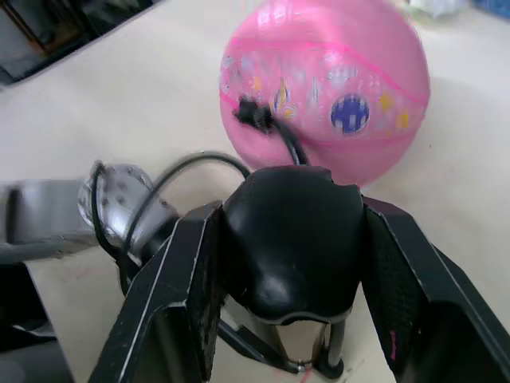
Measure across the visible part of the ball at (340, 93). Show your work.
Physical span ≈ 17.7 cm
Edge pixels: (220, 93), (429, 93)
Apparent span = 429 - 220 = 209 px
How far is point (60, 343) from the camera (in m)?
0.28
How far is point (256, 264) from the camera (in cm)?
7.6
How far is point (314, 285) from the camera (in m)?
0.07
